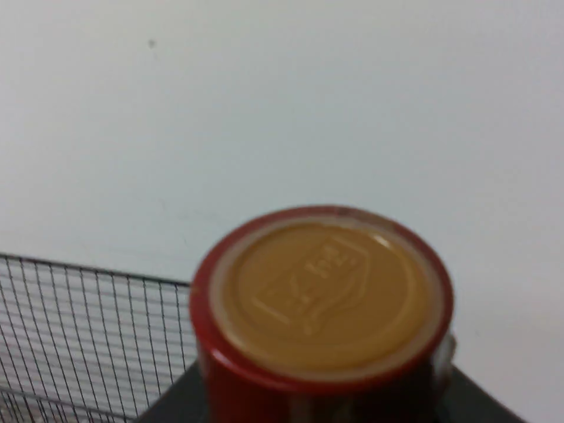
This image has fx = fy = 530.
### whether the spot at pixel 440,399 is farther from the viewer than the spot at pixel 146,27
no

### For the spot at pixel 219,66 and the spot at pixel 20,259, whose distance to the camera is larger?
the spot at pixel 20,259

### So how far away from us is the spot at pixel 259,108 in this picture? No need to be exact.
36 cm

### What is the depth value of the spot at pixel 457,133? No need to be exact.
34 cm

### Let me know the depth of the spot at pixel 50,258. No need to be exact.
48 cm

